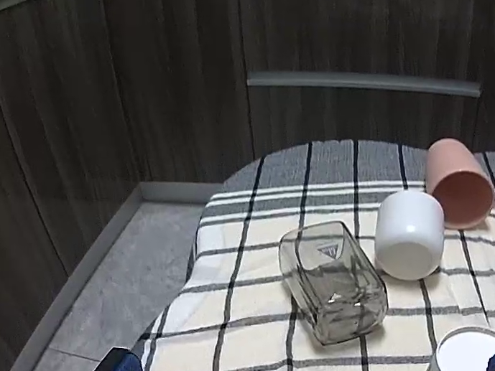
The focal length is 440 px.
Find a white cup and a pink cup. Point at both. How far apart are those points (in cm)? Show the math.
White cup: pixel (409, 220), depth ≈ 39.1 cm
Pink cup: pixel (453, 179), depth ≈ 45.8 cm
Offset across the image ≈ 7.9 cm
Depth offset = 45.8 − 39.1 = 6.7 cm
Total distance = √(offset across the image² + depth offset²) = √(7.9² + 6.7²) = 10.4 cm
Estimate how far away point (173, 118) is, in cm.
117.0
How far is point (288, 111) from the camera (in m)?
1.12
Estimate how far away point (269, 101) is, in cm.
110.6
